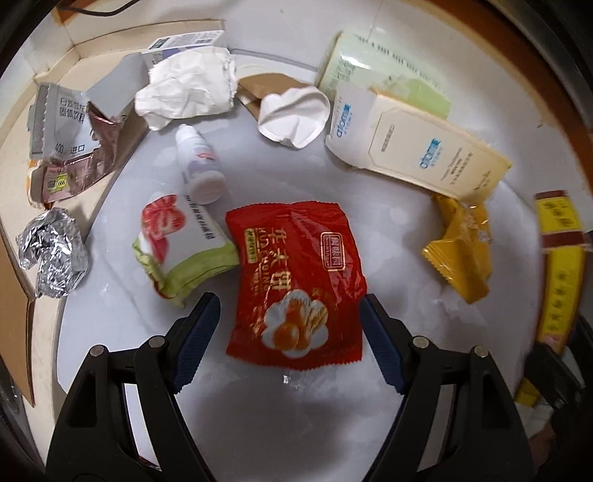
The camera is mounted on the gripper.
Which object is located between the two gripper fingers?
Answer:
The red snack packet
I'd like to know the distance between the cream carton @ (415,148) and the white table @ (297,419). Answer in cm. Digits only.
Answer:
18.8
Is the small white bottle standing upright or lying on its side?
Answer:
Lying on its side
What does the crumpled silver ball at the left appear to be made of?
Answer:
Aluminium foil
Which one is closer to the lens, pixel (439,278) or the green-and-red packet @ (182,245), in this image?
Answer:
green-and-red packet @ (182,245)
